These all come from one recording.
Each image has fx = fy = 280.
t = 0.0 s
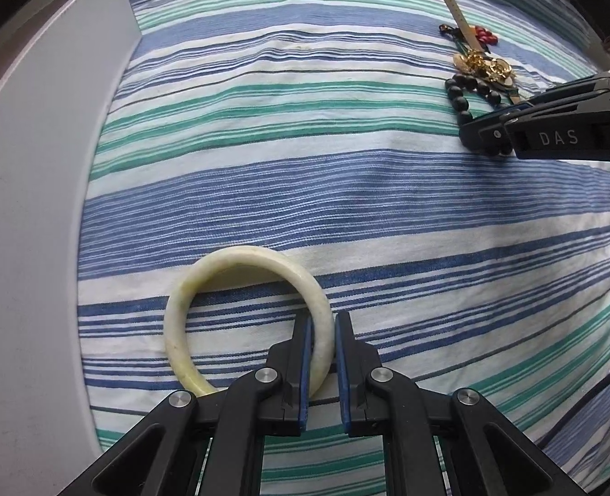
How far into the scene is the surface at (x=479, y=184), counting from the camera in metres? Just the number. 0.148
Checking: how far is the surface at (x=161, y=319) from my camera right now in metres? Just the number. 0.120
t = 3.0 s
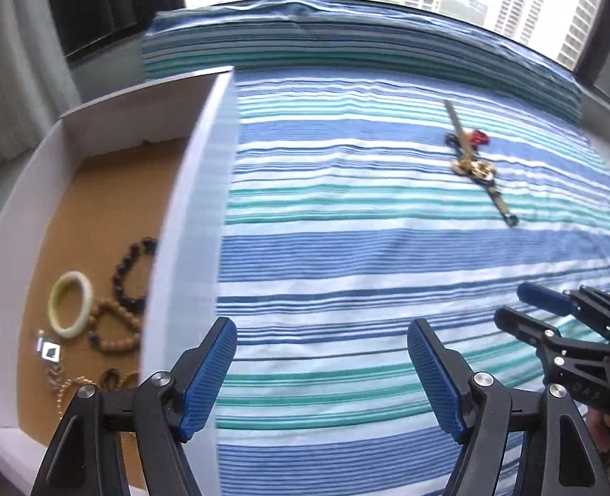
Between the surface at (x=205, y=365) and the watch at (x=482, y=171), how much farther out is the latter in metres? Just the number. 0.236
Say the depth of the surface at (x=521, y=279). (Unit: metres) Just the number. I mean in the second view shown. 0.251
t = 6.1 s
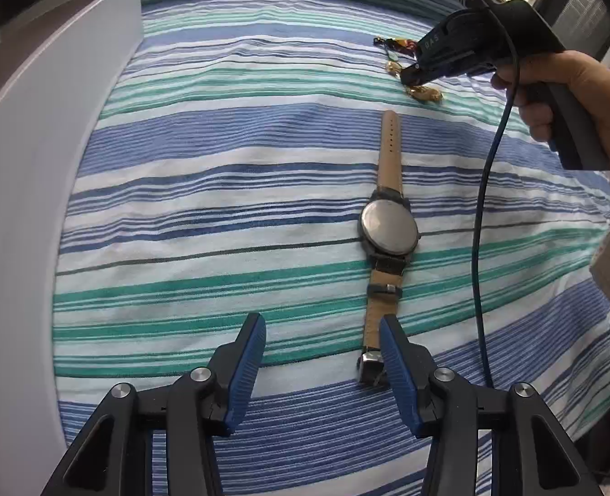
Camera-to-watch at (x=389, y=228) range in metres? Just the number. 0.159
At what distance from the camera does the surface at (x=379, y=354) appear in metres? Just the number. 0.127
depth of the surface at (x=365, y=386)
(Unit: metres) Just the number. 0.127
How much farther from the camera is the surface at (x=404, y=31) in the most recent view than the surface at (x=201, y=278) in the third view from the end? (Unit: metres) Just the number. 0.231
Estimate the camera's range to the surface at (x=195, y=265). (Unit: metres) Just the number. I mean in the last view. 0.140
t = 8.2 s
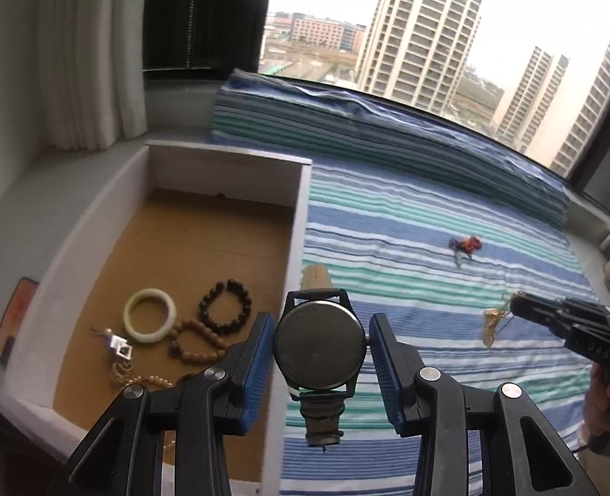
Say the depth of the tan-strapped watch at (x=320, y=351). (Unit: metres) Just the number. 0.103
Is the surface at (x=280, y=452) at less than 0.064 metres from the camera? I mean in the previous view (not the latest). No
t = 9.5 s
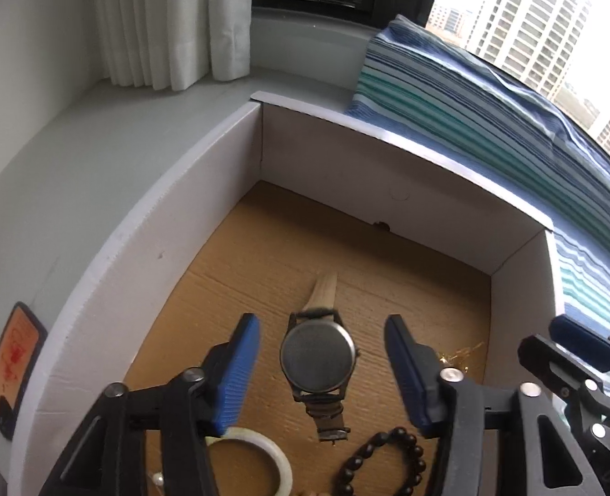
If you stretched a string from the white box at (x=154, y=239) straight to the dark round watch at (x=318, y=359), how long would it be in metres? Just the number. 0.134
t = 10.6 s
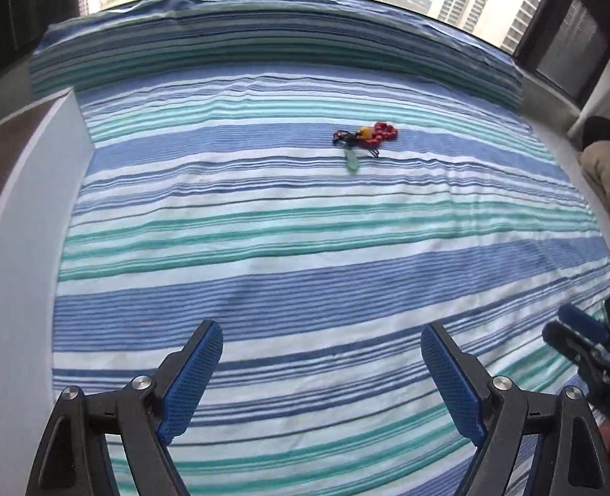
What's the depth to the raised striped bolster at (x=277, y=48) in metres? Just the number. 0.410
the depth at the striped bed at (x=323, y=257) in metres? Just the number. 0.238
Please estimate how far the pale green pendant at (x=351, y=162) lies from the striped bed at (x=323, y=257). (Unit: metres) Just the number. 0.126
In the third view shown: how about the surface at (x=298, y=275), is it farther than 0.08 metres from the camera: Yes
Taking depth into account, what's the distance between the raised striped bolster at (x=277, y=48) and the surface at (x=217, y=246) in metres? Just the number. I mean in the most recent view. 0.400
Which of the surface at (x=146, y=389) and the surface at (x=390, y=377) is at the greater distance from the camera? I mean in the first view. surface at (x=146, y=389)
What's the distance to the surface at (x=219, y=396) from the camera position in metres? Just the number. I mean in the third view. 0.072
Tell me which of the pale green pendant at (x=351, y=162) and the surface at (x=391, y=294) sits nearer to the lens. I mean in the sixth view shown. surface at (x=391, y=294)
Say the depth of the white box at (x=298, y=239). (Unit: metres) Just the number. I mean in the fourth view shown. 0.332
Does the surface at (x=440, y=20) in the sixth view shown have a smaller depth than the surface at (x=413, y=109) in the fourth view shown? Yes
